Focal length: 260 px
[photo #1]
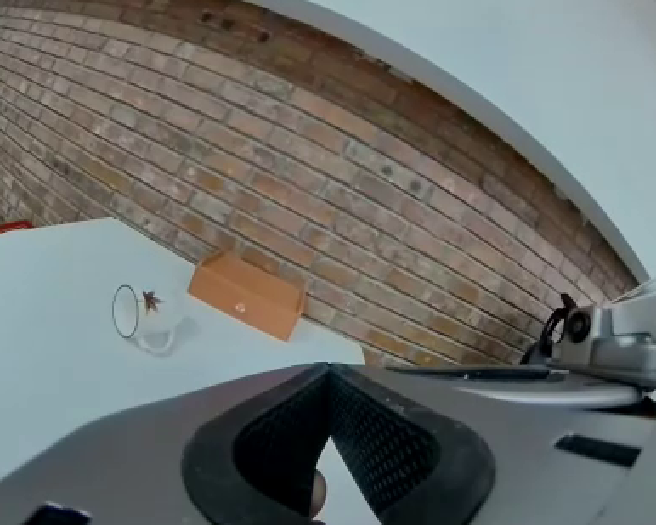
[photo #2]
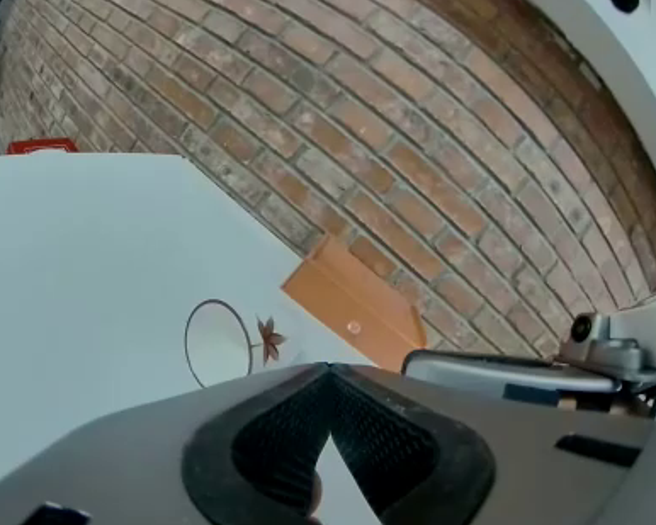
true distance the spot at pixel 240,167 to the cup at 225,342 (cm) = 38.6
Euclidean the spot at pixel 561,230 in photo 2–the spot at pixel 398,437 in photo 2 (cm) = 57.3
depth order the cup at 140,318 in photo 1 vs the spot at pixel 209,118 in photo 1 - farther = spot at pixel 209,118 in photo 1
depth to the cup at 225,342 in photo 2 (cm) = 18.5
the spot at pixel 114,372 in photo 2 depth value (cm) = 14.7
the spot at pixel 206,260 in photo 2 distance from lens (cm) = 31.0
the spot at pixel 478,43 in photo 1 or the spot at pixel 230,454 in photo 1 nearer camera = spot at pixel 230,454 in photo 1
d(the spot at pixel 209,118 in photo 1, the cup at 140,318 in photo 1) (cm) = 50.5
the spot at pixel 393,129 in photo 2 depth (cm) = 40.7
